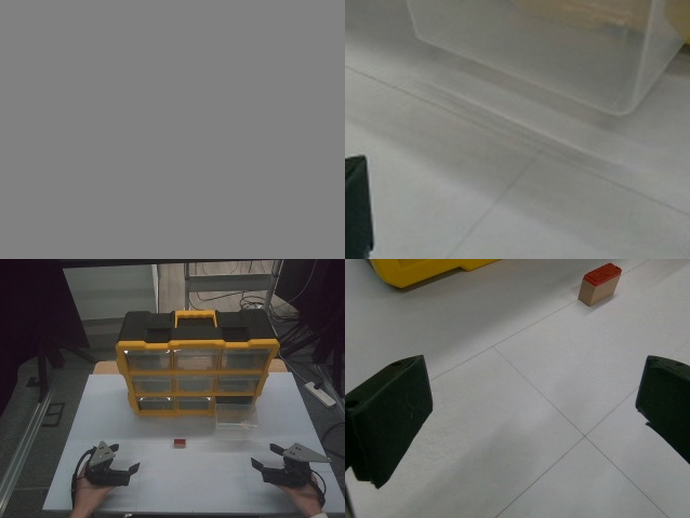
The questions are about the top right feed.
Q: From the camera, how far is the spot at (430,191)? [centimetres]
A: About 18.1 cm.
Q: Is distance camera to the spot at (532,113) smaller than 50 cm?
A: Yes.
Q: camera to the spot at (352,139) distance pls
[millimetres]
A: It's 206 mm away.
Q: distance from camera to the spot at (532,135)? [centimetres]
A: 20.3 cm, roughly.
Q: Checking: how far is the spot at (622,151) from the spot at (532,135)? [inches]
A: Roughly 1.6 in.
